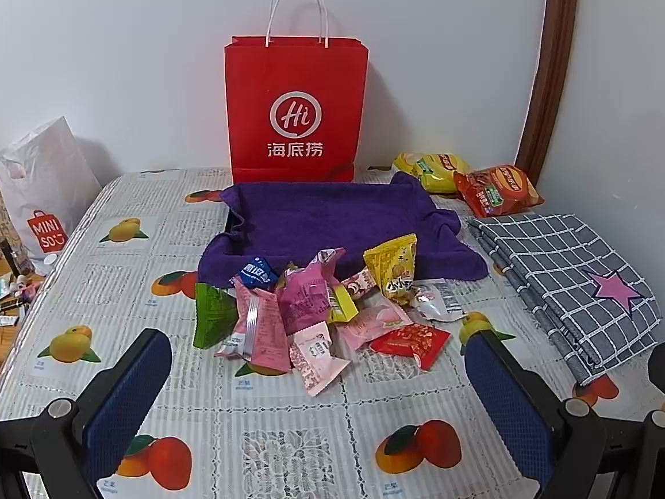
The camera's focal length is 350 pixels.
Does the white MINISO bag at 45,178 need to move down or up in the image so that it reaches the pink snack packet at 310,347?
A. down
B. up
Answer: A.
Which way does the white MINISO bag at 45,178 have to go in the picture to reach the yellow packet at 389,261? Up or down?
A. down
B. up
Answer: A.
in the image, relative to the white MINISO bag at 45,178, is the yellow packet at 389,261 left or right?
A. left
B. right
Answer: B.
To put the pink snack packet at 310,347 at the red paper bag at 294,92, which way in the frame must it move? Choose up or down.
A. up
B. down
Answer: A.
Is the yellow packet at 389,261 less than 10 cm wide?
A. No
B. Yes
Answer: B.
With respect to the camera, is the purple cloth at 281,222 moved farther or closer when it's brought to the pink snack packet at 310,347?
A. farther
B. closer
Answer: B.
